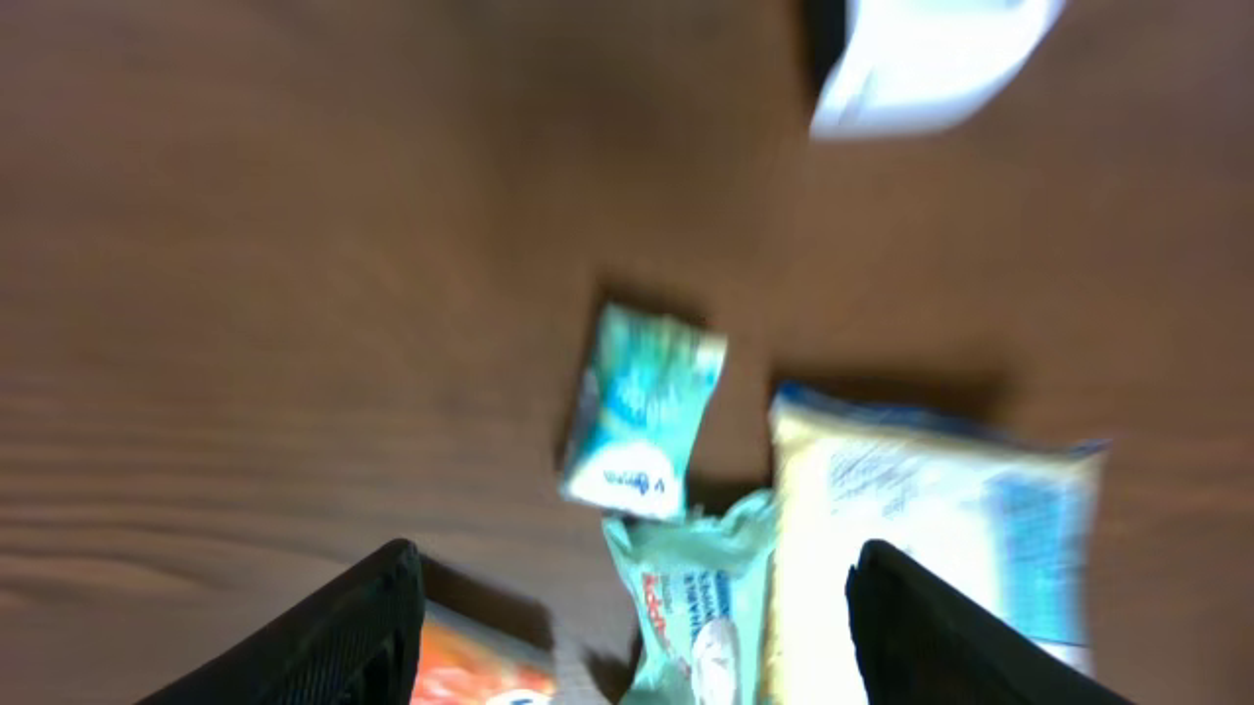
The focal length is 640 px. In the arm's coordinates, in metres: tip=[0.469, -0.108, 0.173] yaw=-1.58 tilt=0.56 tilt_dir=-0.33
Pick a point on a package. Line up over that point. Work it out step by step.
Package: pixel (651, 378)
Spot straight below the gripper: (546, 460)
Error right in the picture ≈ 0.038 m
Error up in the picture ≈ 0.034 m
Picture right, in the arm's axes = (cos(yaw), sin(yaw)) = (cos(-1.58), sin(-1.58)) = (-0.009, -1.000)
Picture up, in the arm's axes = (-sin(yaw), cos(yaw)) = (1.000, -0.009)
Move = error right * picture right + error up * picture up = 0.038 * (-0.009, -1.000) + 0.034 * (1.000, -0.009) = (0.034, -0.038) m
New position = tip + move = (0.469, -0.108) + (0.034, -0.038) = (0.503, -0.146) m
Length of the move = sqrt(0.034^2 + (-0.038)^2) = 0.051 m
Lined up before the move (within 0.02 m)? 0.051 >= 0.02, so no
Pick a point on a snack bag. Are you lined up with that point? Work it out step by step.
Snack bag: pixel (894, 472)
Spot straight below the gripper: (546, 460)
Error right in the picture ≈ 0.134 m
Error up in the picture ≈ -0.003 m
Picture right, in the arm's axes = (cos(yaw), sin(yaw)) = (cos(-1.58), sin(-1.58)) = (-0.009, -1.000)
Picture up, in the arm's axes = (-sin(yaw), cos(yaw)) = (1.000, -0.009)
Move = error right * picture right + error up * picture up = 0.134 * (-0.009, -1.000) + (-0.003) * (1.000, -0.009) = (-0.004, -0.134) m
New position = tip + move = (0.469, -0.108) + (-0.004, -0.134) = (0.465, -0.242) m
Length of the move = sqrt((-0.004)^2 + (-0.134)^2) = 0.134 m
Lined up (within 0.02 m)? 0.134 >= 0.02, so no
